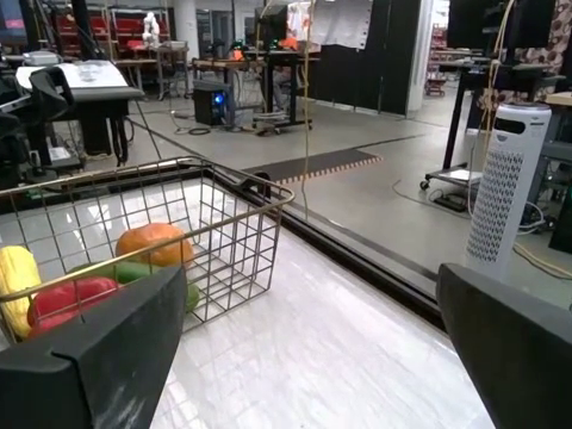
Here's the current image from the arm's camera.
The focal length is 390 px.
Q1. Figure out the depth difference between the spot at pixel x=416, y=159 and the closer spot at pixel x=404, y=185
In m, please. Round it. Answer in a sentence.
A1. The gap is 0.6 meters.

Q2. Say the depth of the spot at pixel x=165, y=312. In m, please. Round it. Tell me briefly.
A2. 0.1 meters or so.

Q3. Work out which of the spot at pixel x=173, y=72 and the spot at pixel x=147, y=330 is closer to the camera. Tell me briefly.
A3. the spot at pixel x=147, y=330

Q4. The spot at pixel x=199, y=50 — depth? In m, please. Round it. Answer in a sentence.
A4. It's roughly 4.9 meters from the lens.

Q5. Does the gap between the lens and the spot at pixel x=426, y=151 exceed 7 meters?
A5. No

